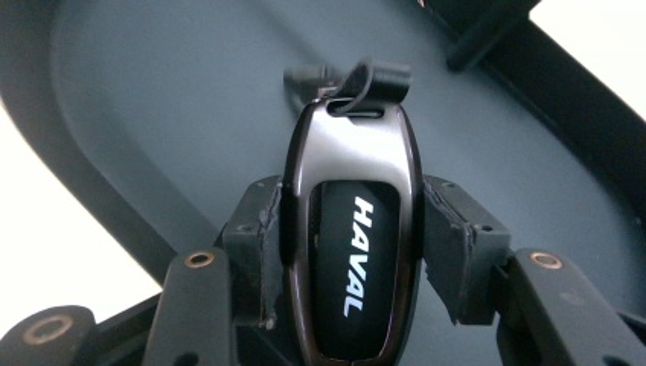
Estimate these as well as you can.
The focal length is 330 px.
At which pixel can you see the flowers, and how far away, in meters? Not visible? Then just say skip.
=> skip
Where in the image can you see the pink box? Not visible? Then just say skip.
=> skip
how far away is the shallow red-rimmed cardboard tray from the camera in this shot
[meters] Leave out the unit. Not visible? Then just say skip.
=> skip
